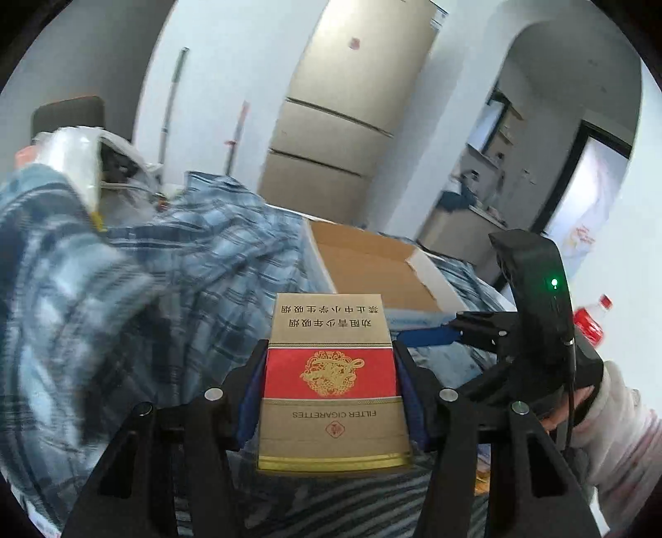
From the camera's point of view, is pixel (330, 218) more than 300 centimetres away? no
Am I right that pixel (341, 217) is closer to the camera than pixel (313, 418), or not? no
What's the z-distance of pixel (332, 473) from the camera? (Unit: cm) No need to be exact. Spell it out. seven centimetres
